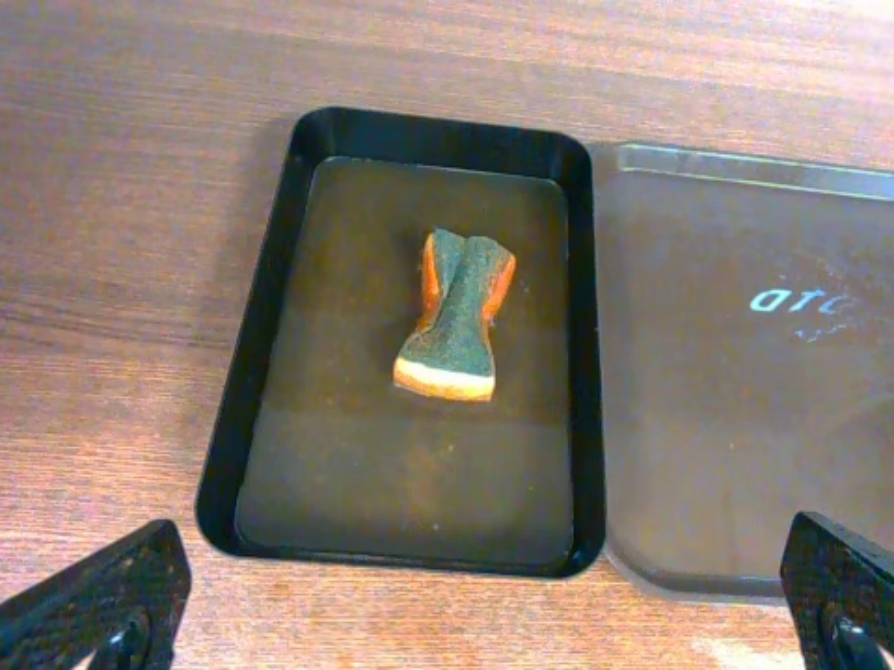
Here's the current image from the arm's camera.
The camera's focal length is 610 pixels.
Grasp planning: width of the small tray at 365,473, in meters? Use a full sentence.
The real-world width of the small tray at 365,473 is close to 0.193 meters.
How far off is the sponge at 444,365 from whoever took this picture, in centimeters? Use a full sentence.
The camera sees the sponge at 444,365 at a depth of 31.9 centimeters.
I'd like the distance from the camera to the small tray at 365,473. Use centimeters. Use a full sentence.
The small tray at 365,473 appears at a camera distance of 31.9 centimeters.
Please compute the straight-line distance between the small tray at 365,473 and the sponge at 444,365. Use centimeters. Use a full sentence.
A string stretched from the small tray at 365,473 to the sponge at 444,365 would measure 7.1 centimeters.
